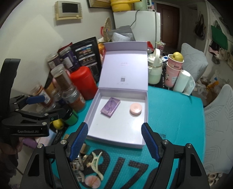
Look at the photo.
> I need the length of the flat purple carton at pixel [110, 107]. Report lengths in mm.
92 mm
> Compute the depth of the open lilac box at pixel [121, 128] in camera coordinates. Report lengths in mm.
335 mm
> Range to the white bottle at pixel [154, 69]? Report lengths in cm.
39.1 cm
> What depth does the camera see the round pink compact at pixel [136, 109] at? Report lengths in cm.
35.2 cm
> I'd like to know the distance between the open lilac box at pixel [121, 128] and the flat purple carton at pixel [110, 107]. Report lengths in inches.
4.0 in
